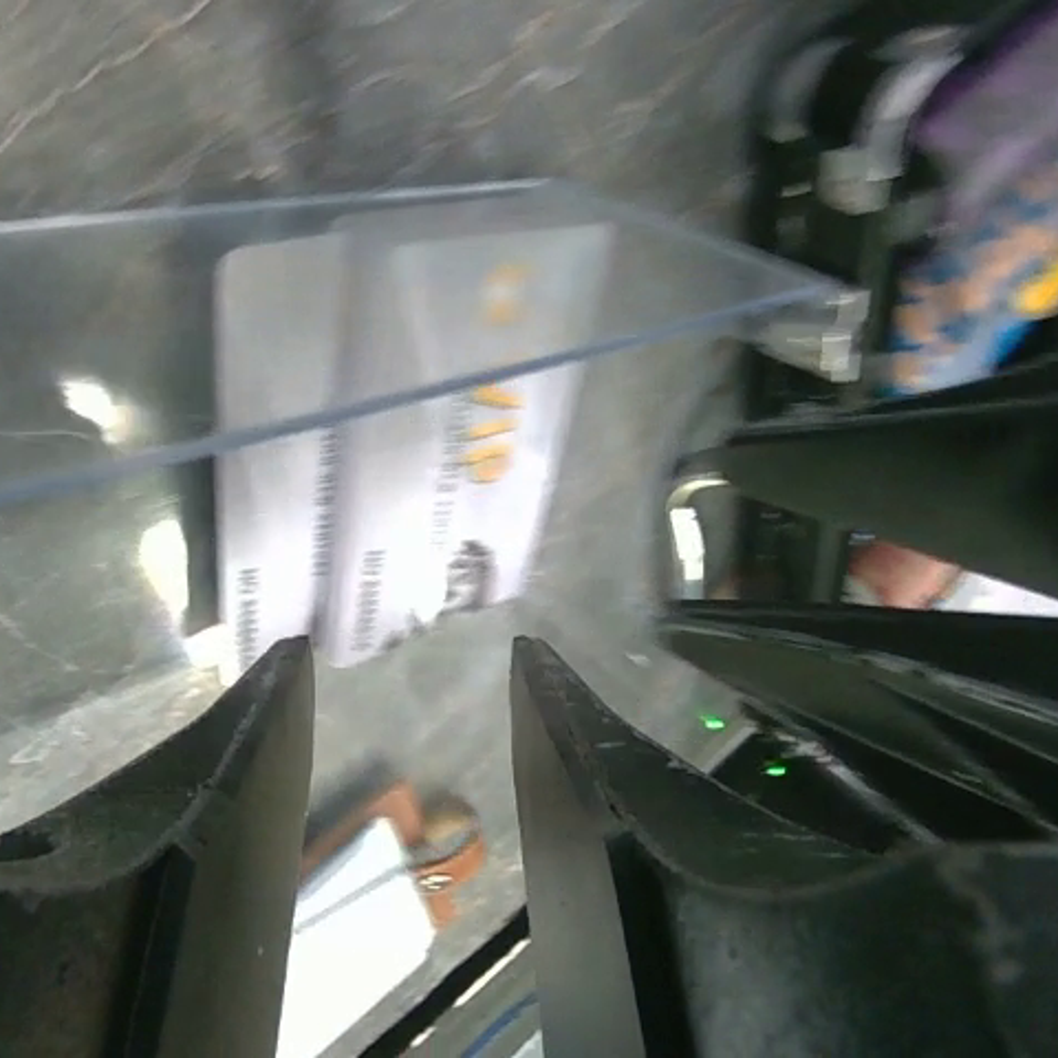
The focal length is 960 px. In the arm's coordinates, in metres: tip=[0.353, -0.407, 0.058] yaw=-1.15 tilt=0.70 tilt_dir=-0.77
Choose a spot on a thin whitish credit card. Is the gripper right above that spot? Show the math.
Thin whitish credit card: pixel (281, 276)
Where the gripper would land: (276, 531)
Offset right in the image ~ 0.008 m
Offset up in the image ~ 0.046 m
Image right, in the arm's axes = (cos(yaw), sin(yaw)) = (cos(-1.15), sin(-1.15)) = (0.408, -0.913)
Image up, in the arm's axes = (-sin(yaw), cos(yaw)) = (0.913, 0.408)
Move = offset right * image right + offset up * image up = 0.008 * (0.408, -0.913) + 0.046 * (0.913, 0.408) = (0.045, 0.011) m
New position = tip + move = (0.353, -0.407) + (0.045, 0.011) = (0.398, -0.396) m
Distance to move = sqrt(0.045**2 + 0.011**2) = 0.046 m
Lined up (within 0.02 m)? 0.046 >= 0.02, so no
